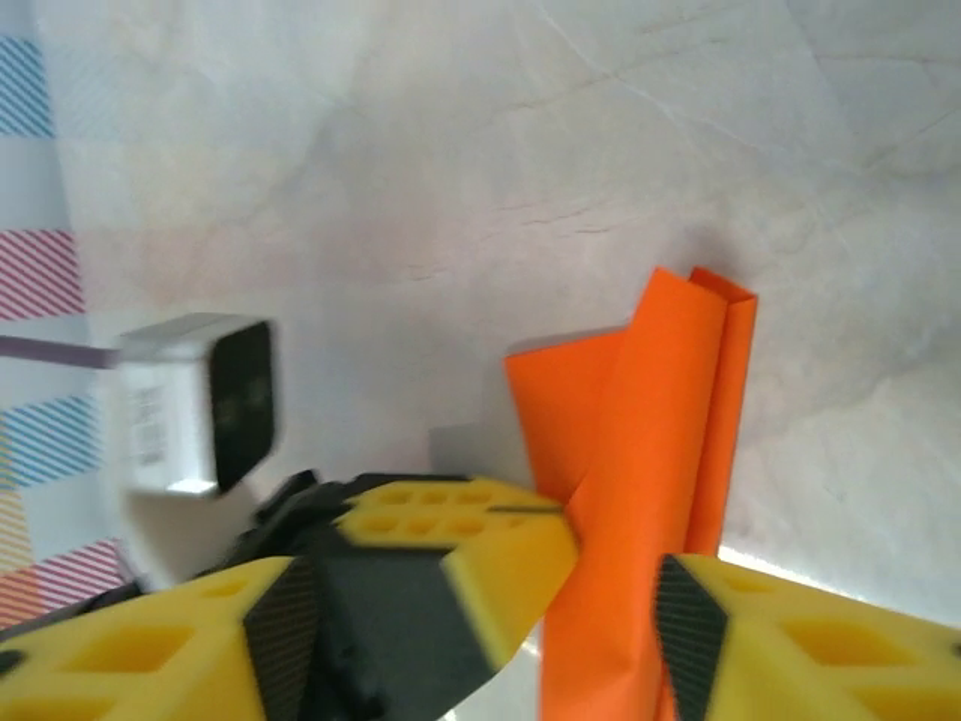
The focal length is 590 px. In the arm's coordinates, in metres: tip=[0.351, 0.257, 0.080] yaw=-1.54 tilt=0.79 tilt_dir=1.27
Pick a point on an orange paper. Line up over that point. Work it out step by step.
Orange paper: pixel (628, 412)
Going straight down, the gripper lands at: (671, 467)
Error right in the image: about -0.012 m
Error up in the image: about 0.010 m
Image right, in the arm's axes = (cos(yaw), sin(yaw)) = (cos(-1.54), sin(-1.54)) = (0.031, -1.000)
Image up, in the arm's axes = (-sin(yaw), cos(yaw)) = (1.000, 0.031)
Move = error right * image right + error up * image up = -0.012 * (0.031, -1.000) + 0.010 * (1.000, 0.031) = (0.010, 0.012) m
New position = tip + move = (0.351, 0.257) + (0.010, 0.012) = (0.361, 0.269) m
Distance to move = sqrt(0.010^2 + 0.012^2) = 0.016 m
Already lined up (within 0.02 m)? 0.016 < 0.02, so yes
